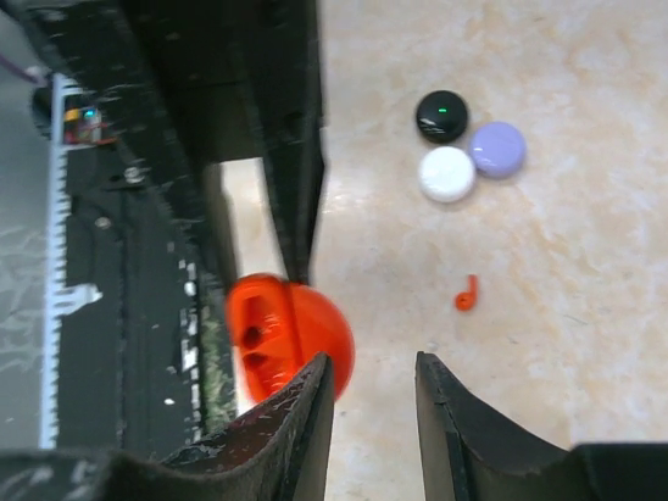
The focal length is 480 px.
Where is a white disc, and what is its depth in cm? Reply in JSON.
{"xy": [447, 173], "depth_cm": 40.3}
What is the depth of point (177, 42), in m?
0.133
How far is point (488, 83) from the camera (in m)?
0.444
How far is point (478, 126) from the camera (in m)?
0.435
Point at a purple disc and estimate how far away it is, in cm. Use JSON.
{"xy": [496, 149], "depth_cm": 40.7}
